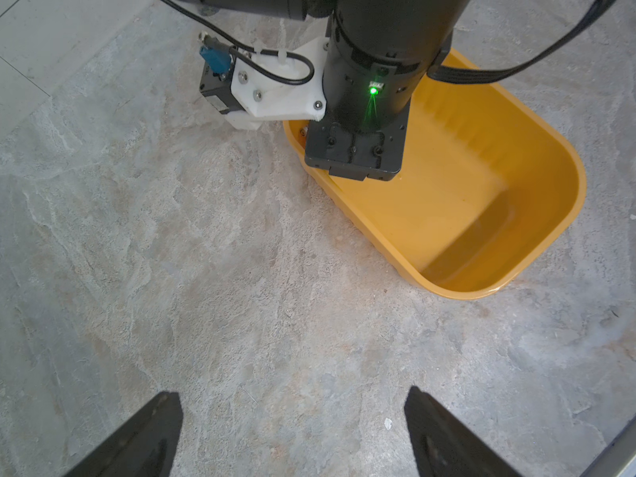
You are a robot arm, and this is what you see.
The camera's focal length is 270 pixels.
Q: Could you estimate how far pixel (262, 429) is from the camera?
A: 250 mm, roughly.
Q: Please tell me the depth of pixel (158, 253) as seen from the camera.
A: Approximately 290 mm.
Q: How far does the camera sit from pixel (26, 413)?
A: The camera is 256 mm from pixel (26, 413).
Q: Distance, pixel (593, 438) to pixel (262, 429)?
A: Best guess: 291 mm.
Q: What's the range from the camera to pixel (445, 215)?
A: Roughly 287 mm.
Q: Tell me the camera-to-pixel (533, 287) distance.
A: 274 mm from the camera.
